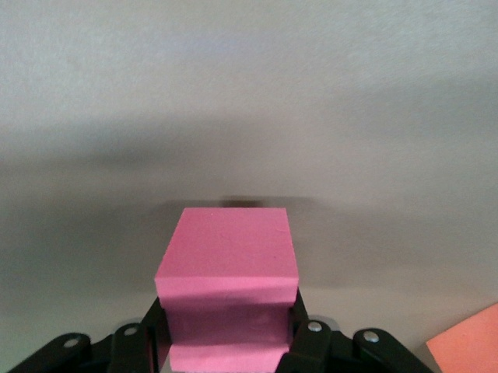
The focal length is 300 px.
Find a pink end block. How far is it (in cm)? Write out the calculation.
Pixel: (227, 275)
Opposite edges: (157, 290), (296, 290)
Size in the image = 296 - 157 = 139 px
Real size ≈ 5.9 cm
Depth = focal length · real size / size in the image = 300 · 5.9 / 139 = 12.7 cm
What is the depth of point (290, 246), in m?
0.144
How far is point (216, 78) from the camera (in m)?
0.178
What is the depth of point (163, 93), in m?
0.184
